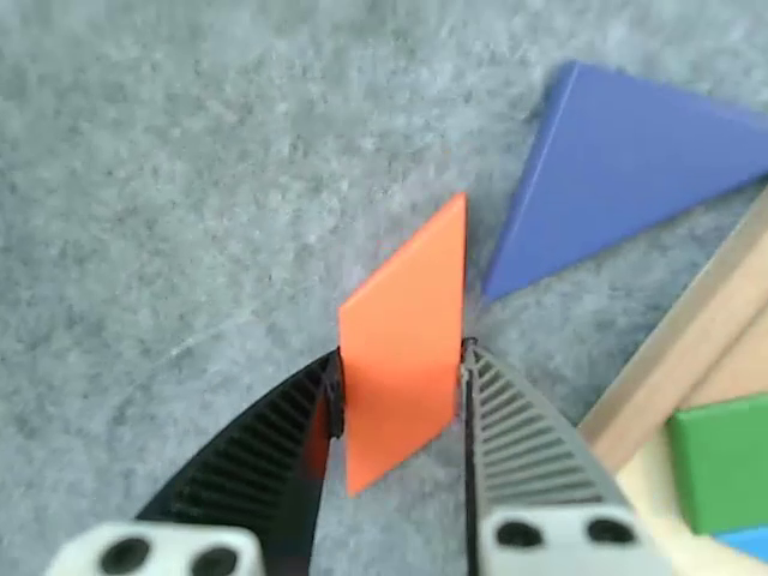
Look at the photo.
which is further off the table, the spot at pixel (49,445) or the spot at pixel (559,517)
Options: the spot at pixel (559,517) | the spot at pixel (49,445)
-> the spot at pixel (559,517)
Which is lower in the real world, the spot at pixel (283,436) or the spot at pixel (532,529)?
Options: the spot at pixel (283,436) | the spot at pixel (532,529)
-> the spot at pixel (283,436)
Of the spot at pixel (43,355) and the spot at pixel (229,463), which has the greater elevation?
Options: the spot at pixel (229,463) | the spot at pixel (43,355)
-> the spot at pixel (229,463)
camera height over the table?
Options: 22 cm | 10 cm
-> 10 cm
